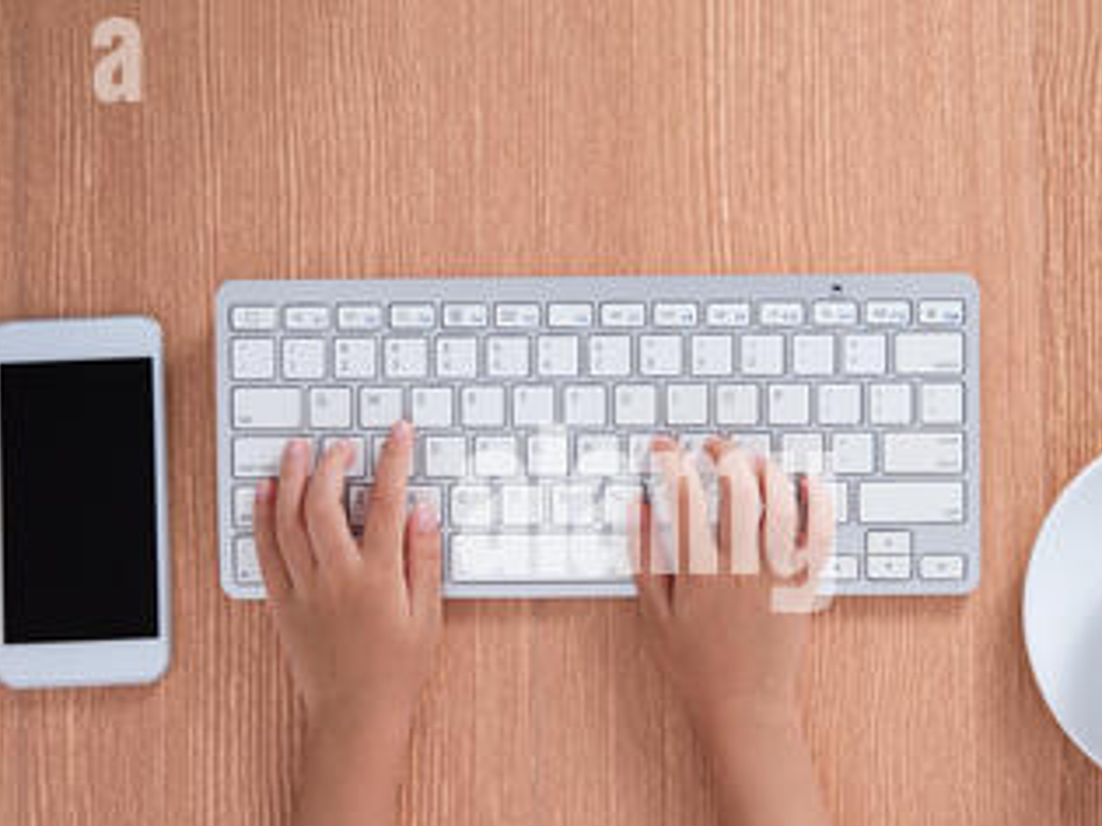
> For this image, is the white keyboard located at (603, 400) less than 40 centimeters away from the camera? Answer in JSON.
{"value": false}
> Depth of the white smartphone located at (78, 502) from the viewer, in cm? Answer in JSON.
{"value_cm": 61}
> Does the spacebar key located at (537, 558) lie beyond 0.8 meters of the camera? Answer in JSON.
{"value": false}
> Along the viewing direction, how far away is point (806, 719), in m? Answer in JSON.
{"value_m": 0.61}
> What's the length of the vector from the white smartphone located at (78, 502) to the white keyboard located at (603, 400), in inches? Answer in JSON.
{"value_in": 8}
